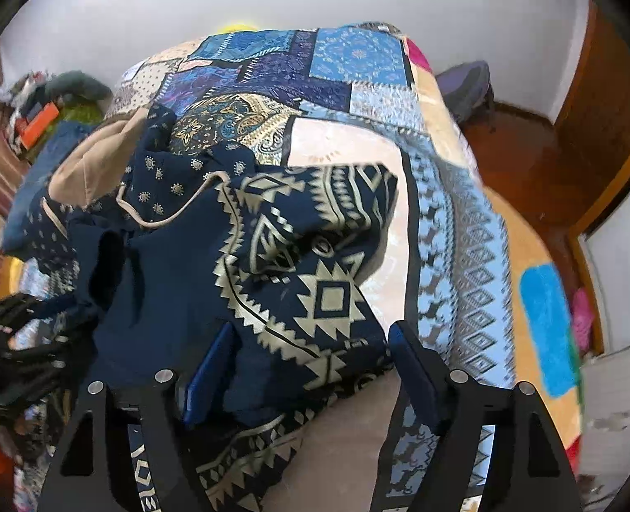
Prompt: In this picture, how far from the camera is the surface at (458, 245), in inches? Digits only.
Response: 5.8

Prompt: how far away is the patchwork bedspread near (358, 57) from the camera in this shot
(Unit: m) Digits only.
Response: 0.408

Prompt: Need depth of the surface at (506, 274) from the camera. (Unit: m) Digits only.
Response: 0.145

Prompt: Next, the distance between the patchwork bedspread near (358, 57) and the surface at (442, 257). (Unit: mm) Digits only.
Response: 491

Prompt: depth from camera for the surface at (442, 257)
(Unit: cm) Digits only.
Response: 14.3

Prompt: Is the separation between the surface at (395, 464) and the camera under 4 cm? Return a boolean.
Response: False

